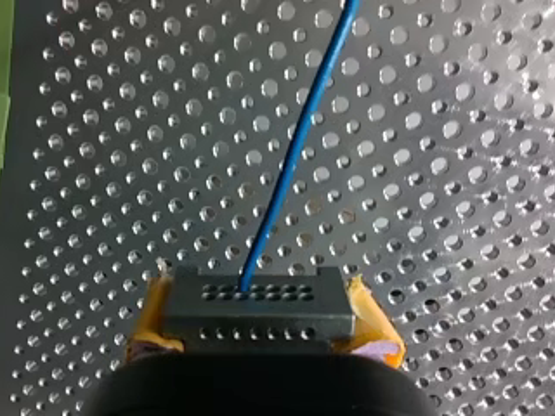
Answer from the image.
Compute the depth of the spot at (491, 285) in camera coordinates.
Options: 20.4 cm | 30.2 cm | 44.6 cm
30.2 cm

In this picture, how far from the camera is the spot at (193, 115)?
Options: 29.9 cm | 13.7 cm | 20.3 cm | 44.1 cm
29.9 cm

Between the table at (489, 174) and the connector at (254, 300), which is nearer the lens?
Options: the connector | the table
the connector

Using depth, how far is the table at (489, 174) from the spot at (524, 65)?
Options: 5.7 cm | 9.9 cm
5.7 cm

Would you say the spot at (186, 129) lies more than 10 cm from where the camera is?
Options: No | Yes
Yes

